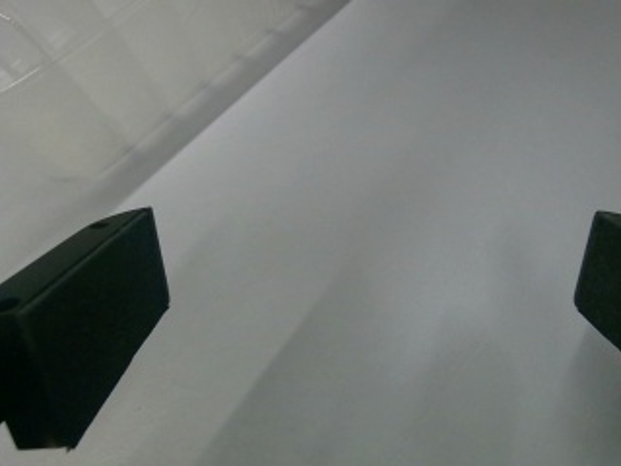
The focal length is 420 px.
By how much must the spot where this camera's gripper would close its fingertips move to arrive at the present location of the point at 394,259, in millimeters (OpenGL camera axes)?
(9, -2, -25)

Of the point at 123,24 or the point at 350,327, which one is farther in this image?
the point at 123,24

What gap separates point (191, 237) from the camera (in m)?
0.164

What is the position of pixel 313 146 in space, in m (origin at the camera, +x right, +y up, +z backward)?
(0.002, 0.036, -0.176)

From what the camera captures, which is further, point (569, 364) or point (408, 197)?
point (408, 197)

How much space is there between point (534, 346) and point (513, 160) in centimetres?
6.9

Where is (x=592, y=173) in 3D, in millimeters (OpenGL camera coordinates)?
(97, 20, -136)

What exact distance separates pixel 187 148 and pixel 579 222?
0.160 metres

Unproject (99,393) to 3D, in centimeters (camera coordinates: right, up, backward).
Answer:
(-3.5, -2.7, -7.3)

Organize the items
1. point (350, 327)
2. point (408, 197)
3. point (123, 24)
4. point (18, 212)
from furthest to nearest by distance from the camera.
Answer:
point (18, 212)
point (123, 24)
point (408, 197)
point (350, 327)

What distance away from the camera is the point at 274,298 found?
14.0 cm

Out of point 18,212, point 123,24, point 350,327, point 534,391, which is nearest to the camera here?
point 534,391

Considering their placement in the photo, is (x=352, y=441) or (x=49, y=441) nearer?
(x=49, y=441)

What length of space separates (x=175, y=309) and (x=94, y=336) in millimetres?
76

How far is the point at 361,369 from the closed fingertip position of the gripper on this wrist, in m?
0.034

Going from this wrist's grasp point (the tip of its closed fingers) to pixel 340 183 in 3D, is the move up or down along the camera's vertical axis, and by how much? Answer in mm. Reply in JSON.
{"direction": "up", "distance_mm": 25}

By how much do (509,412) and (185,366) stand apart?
0.311 ft

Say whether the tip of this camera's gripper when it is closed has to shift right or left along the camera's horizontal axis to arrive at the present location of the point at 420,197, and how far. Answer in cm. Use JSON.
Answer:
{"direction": "right", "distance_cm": 2.1}

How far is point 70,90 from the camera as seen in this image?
0.168 m

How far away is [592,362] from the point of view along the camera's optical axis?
10.5 centimetres

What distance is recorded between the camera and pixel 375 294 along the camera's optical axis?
0.432ft

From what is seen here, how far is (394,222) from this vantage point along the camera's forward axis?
0.476ft

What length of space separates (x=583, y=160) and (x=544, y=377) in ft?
0.262

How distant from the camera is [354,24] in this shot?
21.6 centimetres

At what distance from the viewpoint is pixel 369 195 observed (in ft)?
0.506

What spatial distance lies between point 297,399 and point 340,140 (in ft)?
0.336

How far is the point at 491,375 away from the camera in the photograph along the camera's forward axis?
0.109 meters
